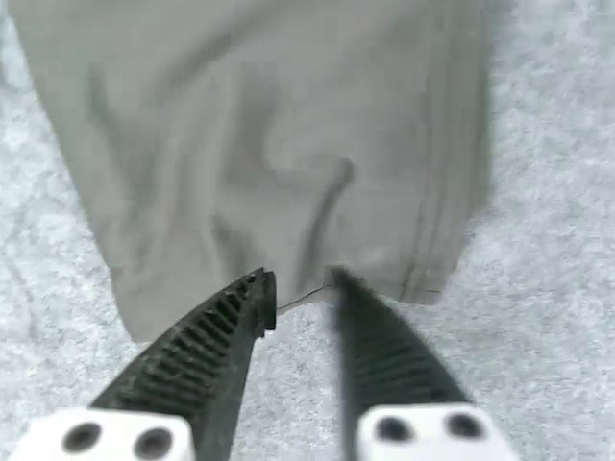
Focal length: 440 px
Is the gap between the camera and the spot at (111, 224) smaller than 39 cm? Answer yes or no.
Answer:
yes
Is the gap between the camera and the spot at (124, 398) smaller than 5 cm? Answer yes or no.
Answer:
no
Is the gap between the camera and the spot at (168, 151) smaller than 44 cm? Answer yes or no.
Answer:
yes
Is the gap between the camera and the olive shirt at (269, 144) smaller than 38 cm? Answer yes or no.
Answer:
yes
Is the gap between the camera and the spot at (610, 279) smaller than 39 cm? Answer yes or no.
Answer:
yes
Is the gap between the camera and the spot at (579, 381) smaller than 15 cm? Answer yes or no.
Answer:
no
